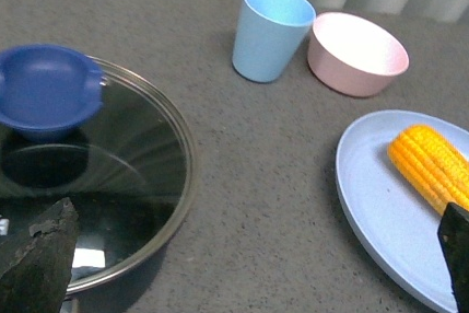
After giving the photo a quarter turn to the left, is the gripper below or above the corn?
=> below
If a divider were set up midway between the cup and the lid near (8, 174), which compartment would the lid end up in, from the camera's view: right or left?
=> left
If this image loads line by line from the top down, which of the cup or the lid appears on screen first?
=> the cup
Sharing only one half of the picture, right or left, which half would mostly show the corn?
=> right
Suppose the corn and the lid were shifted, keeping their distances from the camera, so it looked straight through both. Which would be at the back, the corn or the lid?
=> the corn
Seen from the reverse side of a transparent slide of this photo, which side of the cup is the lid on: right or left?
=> right
